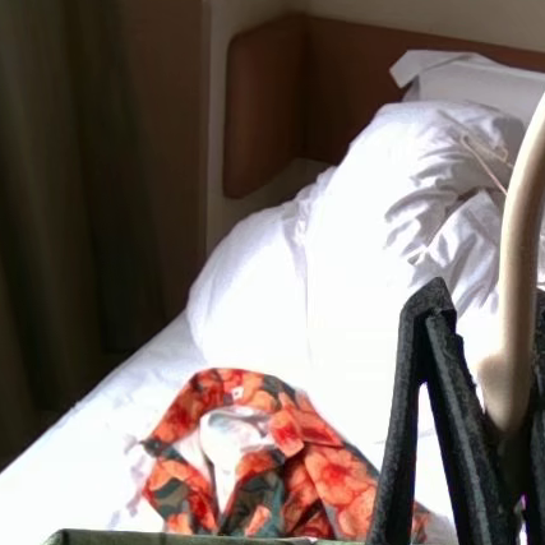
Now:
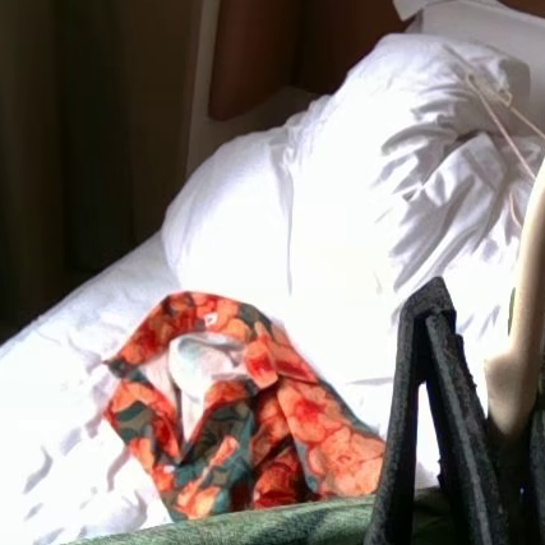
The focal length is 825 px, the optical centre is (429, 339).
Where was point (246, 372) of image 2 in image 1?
[274, 441]
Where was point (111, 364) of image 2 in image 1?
[147, 444]
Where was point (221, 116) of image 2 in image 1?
[236, 194]
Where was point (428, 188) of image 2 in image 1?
[432, 250]
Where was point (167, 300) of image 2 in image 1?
[196, 377]
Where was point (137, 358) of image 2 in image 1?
[170, 435]
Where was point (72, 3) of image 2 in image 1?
[90, 100]
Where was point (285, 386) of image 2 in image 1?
[311, 452]
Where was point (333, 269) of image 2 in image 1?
[349, 335]
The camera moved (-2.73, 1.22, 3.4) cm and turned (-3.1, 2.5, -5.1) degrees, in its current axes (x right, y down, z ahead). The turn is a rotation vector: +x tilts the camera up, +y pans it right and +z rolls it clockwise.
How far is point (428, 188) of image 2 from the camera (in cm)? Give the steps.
Match in image 1: (432, 250)
Lens distortion: small
Without the rotation = (432, 250) rotated by (3.1, -2.5, 5.1) degrees = (406, 204)
Shift in x = 406 - 428 = -22 px
Pixels from centre = 406 - 429 = -23 px
Depth = (focal length · move right - pixels from centre · move ahead) / shift = (825 · (-2.73) - (-23) · 3.4) / (-22) = (-2252.25 - (-78.2)) / (-22) = -2174.05 / (-22) = 98.8 cm
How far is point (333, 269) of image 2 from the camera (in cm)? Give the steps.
Match in image 1: (349, 335)
Lens distortion: small
Without the rotation = (349, 335) rotated by (3.1, -2.5, 5.1) degrees = (315, 281)
Shift in x = 315 - 333 = -18 px
Pixels from centre = 315 - 429 = -114 px
Depth = (focal length · move right - pixels from centre · move ahead) / shift = (825 · (-2.73) - (-114) · 3.4) / (-18) = (-2252.25 - (-387.6)) / (-18) = -1864.65 / (-18) = 103.6 cm
